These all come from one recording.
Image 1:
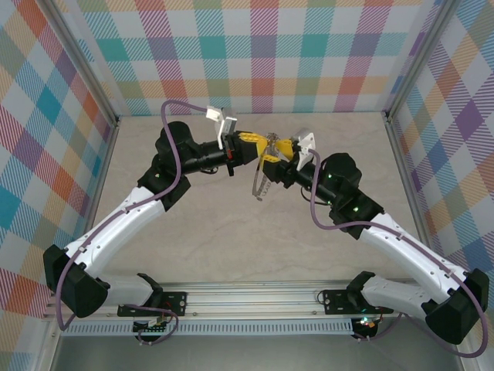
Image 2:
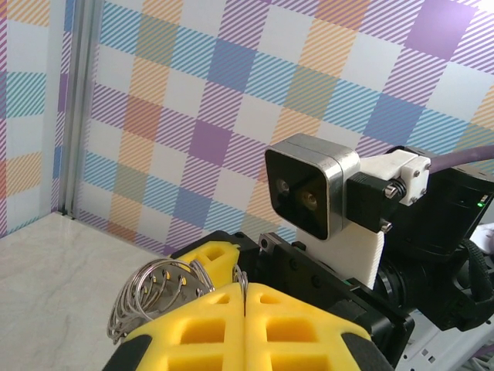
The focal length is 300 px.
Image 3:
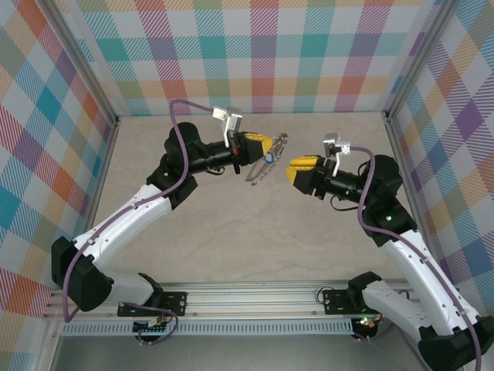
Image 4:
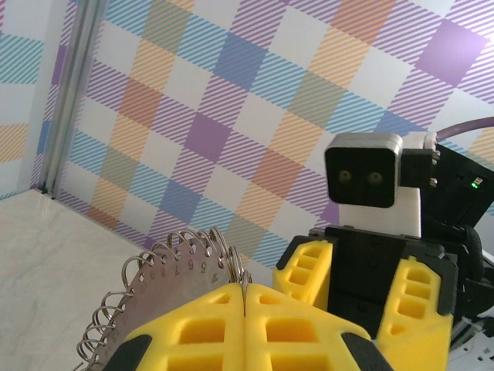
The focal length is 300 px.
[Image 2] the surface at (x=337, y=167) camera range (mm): 127
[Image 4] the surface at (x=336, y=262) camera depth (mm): 205
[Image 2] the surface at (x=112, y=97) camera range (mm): 721
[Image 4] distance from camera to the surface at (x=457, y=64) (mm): 549
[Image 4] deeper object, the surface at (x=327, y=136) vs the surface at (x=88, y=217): surface at (x=88, y=217)
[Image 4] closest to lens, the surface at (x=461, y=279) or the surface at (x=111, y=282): surface at (x=461, y=279)
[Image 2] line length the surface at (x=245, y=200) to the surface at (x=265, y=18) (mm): 390
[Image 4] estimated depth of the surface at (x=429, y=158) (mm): 171
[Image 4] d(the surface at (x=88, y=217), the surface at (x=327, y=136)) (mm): 645
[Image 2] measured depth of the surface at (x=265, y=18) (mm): 597
